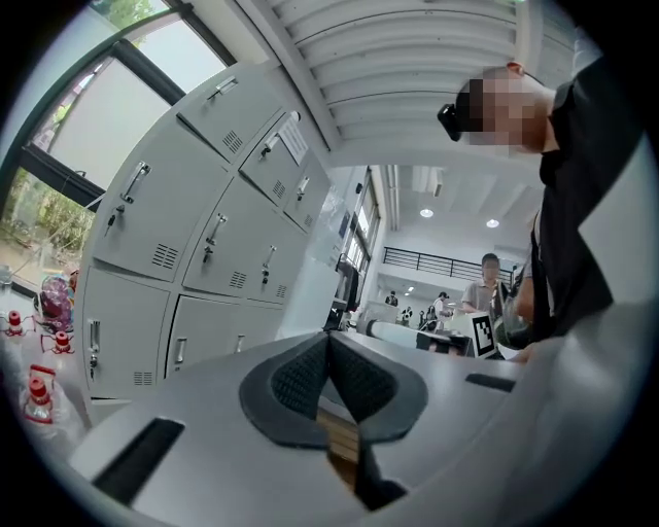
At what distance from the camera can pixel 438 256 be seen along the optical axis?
5099 mm

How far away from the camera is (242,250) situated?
23.07 inches

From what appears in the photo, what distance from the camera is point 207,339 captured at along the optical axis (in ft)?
1.582

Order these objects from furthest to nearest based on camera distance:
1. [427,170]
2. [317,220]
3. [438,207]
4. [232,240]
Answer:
[438,207] > [427,170] > [317,220] > [232,240]

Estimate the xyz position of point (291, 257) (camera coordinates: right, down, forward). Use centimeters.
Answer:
(-20.9, -1.4, 87.3)

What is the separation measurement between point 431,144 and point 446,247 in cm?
517.9

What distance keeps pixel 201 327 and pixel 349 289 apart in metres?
2.180

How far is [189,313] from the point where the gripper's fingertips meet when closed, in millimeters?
595

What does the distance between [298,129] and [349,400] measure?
990 millimetres

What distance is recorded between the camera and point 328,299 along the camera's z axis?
131.3 cm

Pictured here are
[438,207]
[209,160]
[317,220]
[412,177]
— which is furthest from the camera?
[438,207]

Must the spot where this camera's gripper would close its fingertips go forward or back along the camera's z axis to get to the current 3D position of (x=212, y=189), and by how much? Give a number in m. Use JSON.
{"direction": "forward", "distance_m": 0.319}

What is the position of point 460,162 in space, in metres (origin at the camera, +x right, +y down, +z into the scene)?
(1.335, -0.994, 1.125)

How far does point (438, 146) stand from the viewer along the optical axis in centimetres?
115.6

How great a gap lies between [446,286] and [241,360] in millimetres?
6482

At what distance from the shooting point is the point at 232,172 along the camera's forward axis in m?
0.473

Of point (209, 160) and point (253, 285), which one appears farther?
point (253, 285)

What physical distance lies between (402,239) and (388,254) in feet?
2.594

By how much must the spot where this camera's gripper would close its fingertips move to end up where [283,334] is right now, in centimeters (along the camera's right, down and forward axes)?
(-28.8, 40.8, 78.5)

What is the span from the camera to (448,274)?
192.67 inches

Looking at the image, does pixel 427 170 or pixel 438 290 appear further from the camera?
pixel 438 290

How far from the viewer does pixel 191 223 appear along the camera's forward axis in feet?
1.289

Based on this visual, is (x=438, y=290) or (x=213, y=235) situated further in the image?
(x=438, y=290)

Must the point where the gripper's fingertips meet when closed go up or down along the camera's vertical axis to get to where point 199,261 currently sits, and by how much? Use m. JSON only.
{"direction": "up", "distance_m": 0.048}

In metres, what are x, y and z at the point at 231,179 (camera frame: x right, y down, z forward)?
(-0.357, -0.297, 0.478)

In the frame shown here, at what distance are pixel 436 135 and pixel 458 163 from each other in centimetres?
37.2

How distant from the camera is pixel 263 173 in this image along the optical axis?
22.76 inches
